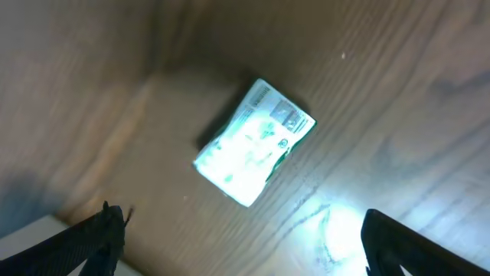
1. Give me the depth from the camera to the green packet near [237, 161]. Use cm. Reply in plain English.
Judging by eye, the green packet is 18.5 centimetres from the camera.
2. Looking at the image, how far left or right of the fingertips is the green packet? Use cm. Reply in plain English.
The left-right offset of the green packet with respect to the end effector is 0.4 centimetres to the left.
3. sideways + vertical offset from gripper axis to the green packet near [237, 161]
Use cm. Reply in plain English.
In the gripper's own frame, pointing the fingers straight at the green packet near [237, 161] calls for a shift of 0.4 centimetres to the left and 2.2 centimetres down.
